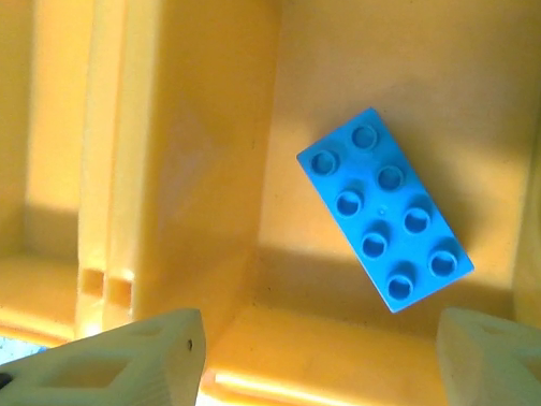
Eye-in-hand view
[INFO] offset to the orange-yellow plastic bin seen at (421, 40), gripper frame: 37 mm to the right, 48 mm up, 88 mm forward.
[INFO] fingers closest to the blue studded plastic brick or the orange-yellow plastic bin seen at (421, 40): The blue studded plastic brick.
